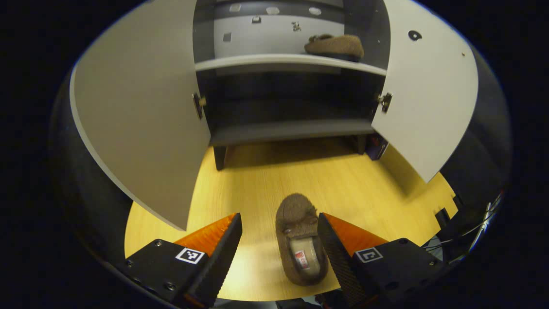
The white shelf at x=259, y=60 and the wooden floor at x=347, y=179 differ in depth, and the closer of them is the white shelf.
Along the camera's viewing axis, the shoe cabinet at x=289, y=130 is 371 mm out.
Along the optical axis, the surface at x=340, y=193 is offset behind the surface at x=260, y=270 by 130 mm.
Measured point to point, the shoe cabinet at x=289, y=130 and the wooden floor at x=347, y=179 are 228 mm apart.
From where the picture was taken, the surface at x=368, y=139 is about 473 mm away.
In this photo, of the surface at x=322, y=110 and the surface at x=181, y=232, the more distant one is the surface at x=322, y=110.
In camera coordinates, the surface at x=386, y=104 has a depth of 313 mm.
